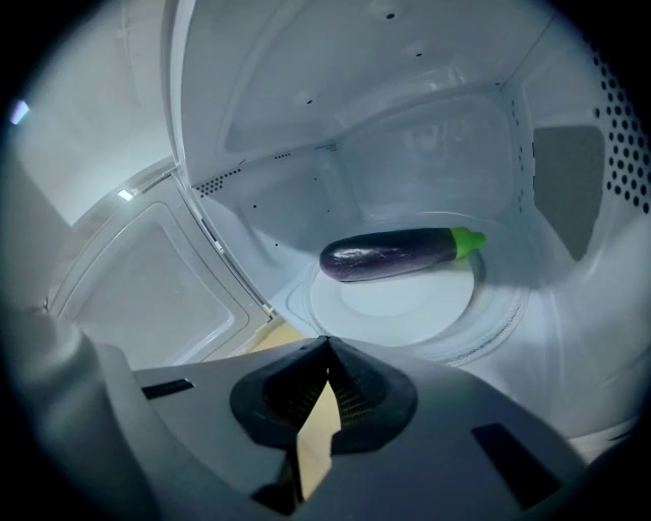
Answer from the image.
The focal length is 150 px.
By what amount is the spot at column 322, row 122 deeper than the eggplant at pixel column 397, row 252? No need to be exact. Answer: ~2 inches
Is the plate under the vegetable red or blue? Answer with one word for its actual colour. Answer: White
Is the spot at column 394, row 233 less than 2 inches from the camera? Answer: Nope
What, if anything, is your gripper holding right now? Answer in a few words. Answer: Nothing
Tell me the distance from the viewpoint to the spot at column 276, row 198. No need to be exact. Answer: ~8 inches
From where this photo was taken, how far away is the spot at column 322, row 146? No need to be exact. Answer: ~9 inches
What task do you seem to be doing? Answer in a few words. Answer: Placing or retrieving food in a microwave
